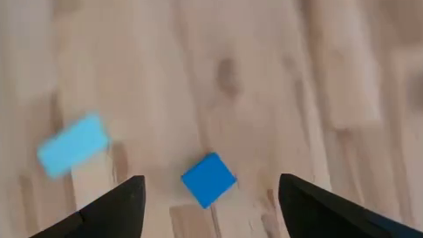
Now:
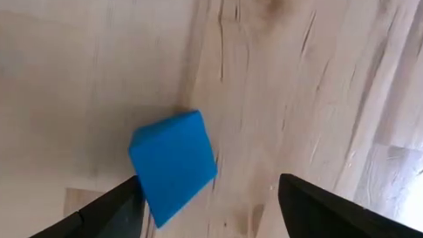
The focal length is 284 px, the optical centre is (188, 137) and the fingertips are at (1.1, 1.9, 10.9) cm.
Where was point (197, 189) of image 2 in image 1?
[225, 188]
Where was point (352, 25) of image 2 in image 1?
[276, 81]
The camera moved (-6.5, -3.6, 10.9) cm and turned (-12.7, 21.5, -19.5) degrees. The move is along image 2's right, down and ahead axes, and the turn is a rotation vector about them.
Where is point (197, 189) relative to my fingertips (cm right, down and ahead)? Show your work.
In image 1: (225, 188)
Lens distortion: small
Without the rotation = (225, 188) rotated by (12.7, -21.5, 19.5) degrees = (110, 117)
Shift in x = 110 - 197 = -87 px
Pixels from centre = 110 - 188 = -78 px
Depth = (focal length * move right - pixels from centre * move ahead) / shift = (284 * (-6.5) - (-78) * 10.9) / (-87) = (-1846 - (-850.2)) / (-87) = -995.8 / (-87) = 11.4 cm
Right of the camera = (x - centre x) * depth / focal length = (197 - 188) * 11.4 / 284 = 0.4 cm
Down from the camera = (y - centre y) * depth / focal length = (189 - 137) * 11.4 / 284 = 2.1 cm
Offset = (right, down, depth) - fingertips = (0.4, 2.1, 11.4) - (1.1, 1.9, 10.9) = (-0.7, 0.2, 0.5) cm
Between the fingers? yes
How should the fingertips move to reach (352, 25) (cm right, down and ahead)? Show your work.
In image 1: (276, 81)
Lens distortion: small
Without the rotation = (276, 81) rotated by (12.7, -21.5, 19.5) degrees = (195, 33)
Shift in x = 195 - 352 = -157 px
Pixels from centre = 195 - 188 = 7 px
Depth = (focal length * move right - pixels from centre * move ahead) / shift = (284 * (-6.5) - 7 * 10.9) / (-157) = (-1846 - 76.3) / (-157) = -1922.3 / (-157) = 12.2 cm
Right of the camera = (x - centre x) * depth / focal length = (352 - 188) * 12.2 / 284 = 7.0 cm
Down from the camera = (y - centre y) * depth / focal length = (25 - 137) * 12.2 / 284 = -4.8 cm
Offset = (right, down, depth) - fingertips = (7.0, -4.8, 12.2) - (1.1, 1.9, 10.9) = (5.9, -6.7, 1.3) cm
Between the fingers? no
